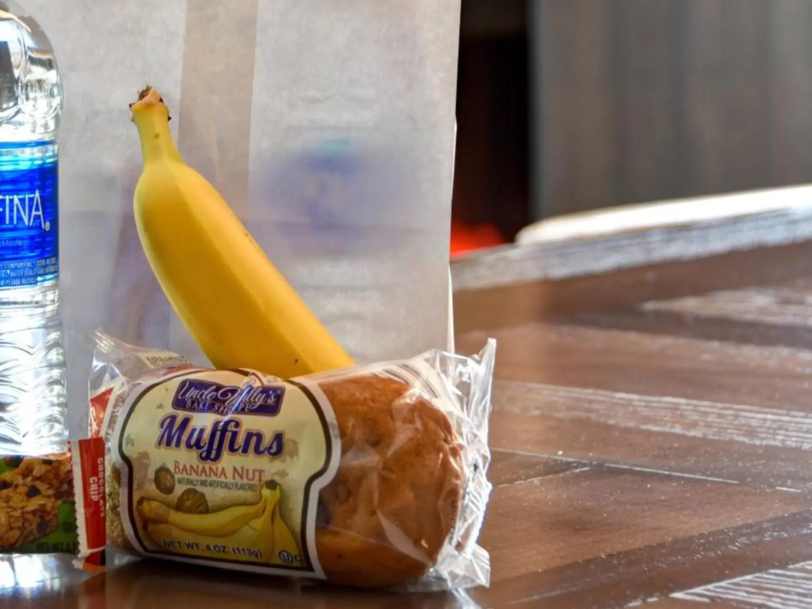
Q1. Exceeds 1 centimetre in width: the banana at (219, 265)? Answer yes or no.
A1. yes

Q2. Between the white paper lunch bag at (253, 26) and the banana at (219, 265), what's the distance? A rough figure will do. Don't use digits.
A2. ten centimetres

